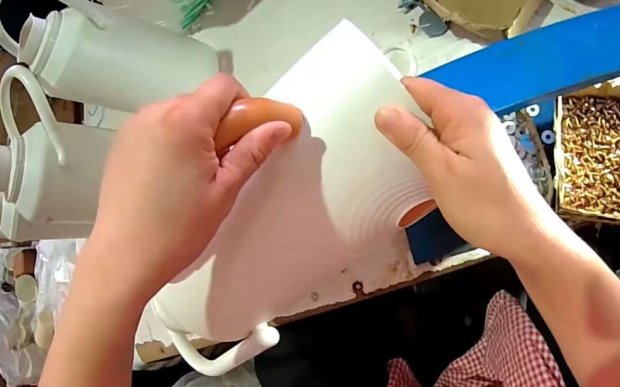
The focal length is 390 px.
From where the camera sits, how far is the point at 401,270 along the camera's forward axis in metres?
0.45

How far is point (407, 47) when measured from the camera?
1.564 ft

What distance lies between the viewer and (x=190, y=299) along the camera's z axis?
0.32 meters

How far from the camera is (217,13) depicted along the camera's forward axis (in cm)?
71.3

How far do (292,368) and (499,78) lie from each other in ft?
1.47

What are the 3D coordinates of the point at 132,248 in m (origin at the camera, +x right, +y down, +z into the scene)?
(-0.090, 0.024, 0.182)

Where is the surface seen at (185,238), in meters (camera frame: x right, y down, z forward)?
(-0.065, 0.021, 0.196)

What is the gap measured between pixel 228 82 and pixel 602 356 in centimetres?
30.6

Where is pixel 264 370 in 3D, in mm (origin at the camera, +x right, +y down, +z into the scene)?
(-70, 257, 530)

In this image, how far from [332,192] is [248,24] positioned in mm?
514

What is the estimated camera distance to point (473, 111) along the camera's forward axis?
7.99 inches

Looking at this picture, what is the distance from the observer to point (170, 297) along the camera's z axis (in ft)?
1.09

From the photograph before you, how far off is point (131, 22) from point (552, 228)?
627 mm

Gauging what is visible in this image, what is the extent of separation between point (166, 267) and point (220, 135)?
7.6 cm

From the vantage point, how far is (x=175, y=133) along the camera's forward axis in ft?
0.60

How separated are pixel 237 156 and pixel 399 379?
46.0cm

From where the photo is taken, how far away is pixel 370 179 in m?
0.26

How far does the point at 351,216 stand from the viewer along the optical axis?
0.893 ft
